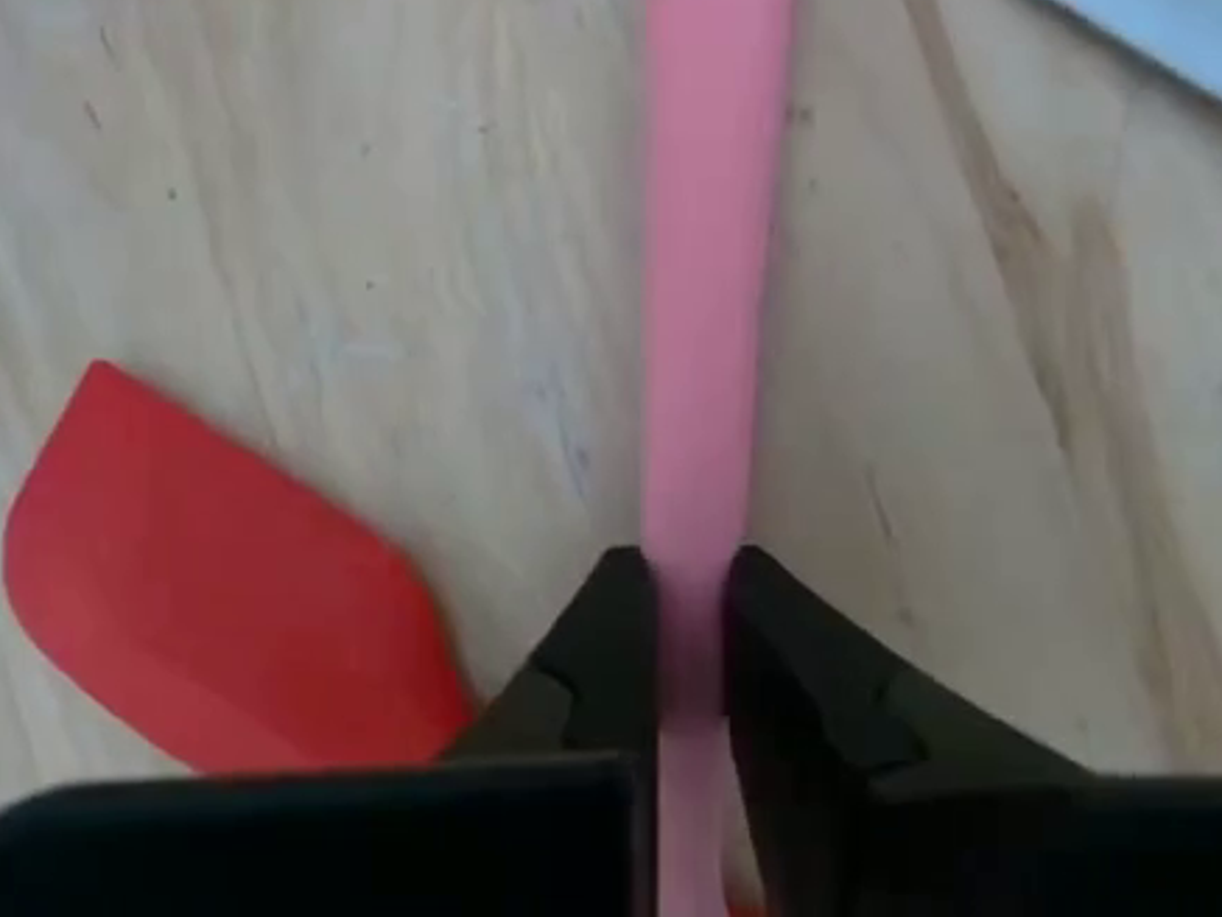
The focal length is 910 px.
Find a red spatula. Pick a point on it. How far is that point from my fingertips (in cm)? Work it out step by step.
Where the fingertips would meet: pixel (687, 581), depth: about 11.0 cm
Red spatula: pixel (213, 596), depth: about 10.9 cm
Forward = object depth - fingertip depth = 10.9 - 11.0 = -0.1 cm
Right of the fingertips: about -5.7 cm
Down from the fingertips: about 0.2 cm
Total distance = sqrt(forward^2 + right^2 + down^2) = sqrt((-0.1)^2 + (-5.7)^2 + 0.2^2) = 5.7 cm
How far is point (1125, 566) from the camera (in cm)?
9.7
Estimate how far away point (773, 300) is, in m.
0.099
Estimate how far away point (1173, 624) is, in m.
0.097
